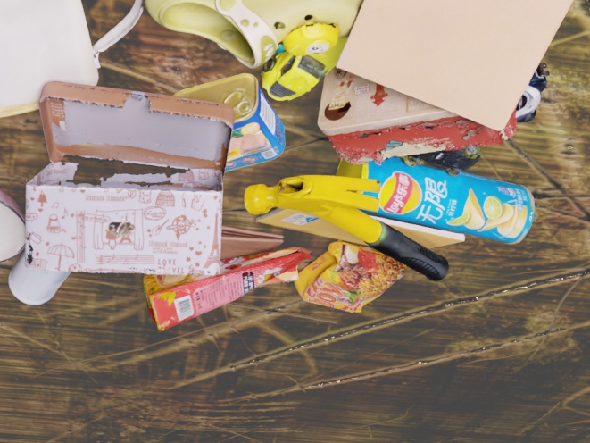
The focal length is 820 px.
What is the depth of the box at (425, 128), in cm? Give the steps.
Edges: (321, 90), (512, 135)
Physical size ≈ 18.1 cm
Size in the image = √((512 − 321)² + (135 − 90)²) = 196 px
Depth = focal length × physical size ÷ size in the image = 820 × 18.1 ÷ 196 = 75.7 cm
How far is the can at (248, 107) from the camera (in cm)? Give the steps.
Edges: (211, 81), (260, 163)
Physical size ≈ 9.6 cm
Size in the image = √((260 − 211)² + (163 − 81)²) = 96 px
Depth = focal length × physical size ÷ size in the image = 820 × 9.6 ÷ 96 = 82.0 cm
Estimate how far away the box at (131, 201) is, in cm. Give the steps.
Edges: (26, 187), (222, 187)
Physical size ≈ 18.4 cm
Size in the image = 222 − 26 = 196 px
Depth = focal length × physical size ÷ size in the image = 820 × 18.4 ÷ 196 = 77.0 cm
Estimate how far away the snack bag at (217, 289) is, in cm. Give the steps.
Edges: (144, 290), (311, 258)
Physical size ≈ 21.2 cm
Size in the image = √((311 − 144)² + (290 − 258)²) = 170 px
Depth = focal length × physical size ÷ size in the image = 820 × 21.2 ÷ 170 = 102.3 cm
